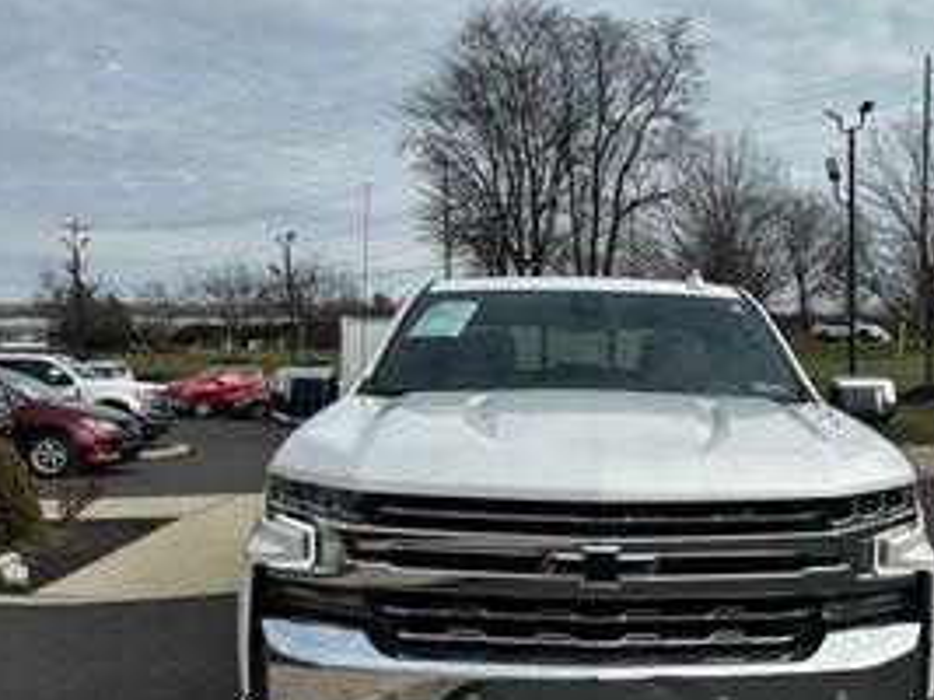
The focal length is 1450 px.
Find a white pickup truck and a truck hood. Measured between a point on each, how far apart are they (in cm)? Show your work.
White pickup truck: at (589, 575), depth ≈ 429.3 cm
Truck hood: at (589, 446), depth ≈ 459.1 cm
Gap across the image ≈ 38.7 cm
Depth gap = 459.1 - 429.3 = 29.8 cm
Distance = √(gap across the image² + depth gap²) = √(38.7² + 29.8²) = 48.8 cm
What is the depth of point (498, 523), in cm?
432.7
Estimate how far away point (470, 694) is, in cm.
423.2
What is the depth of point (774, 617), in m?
4.393
